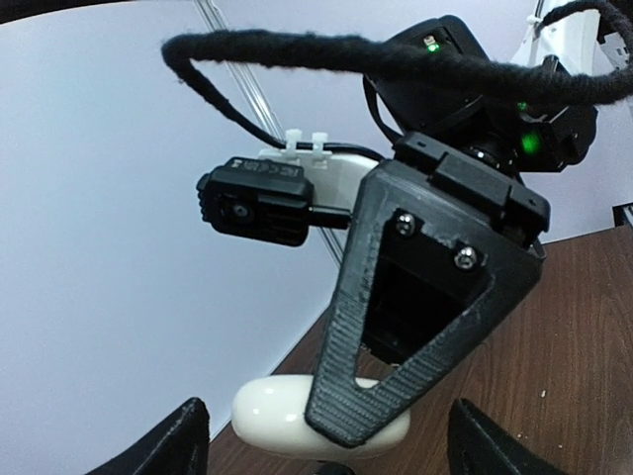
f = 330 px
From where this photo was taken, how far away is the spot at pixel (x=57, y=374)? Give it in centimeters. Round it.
Its depth is about 39 cm.

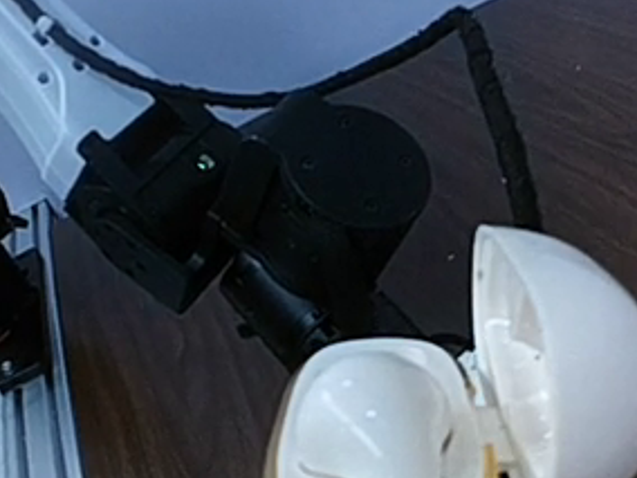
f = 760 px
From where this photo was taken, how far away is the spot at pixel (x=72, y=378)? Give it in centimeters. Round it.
Its depth is about 56 cm.

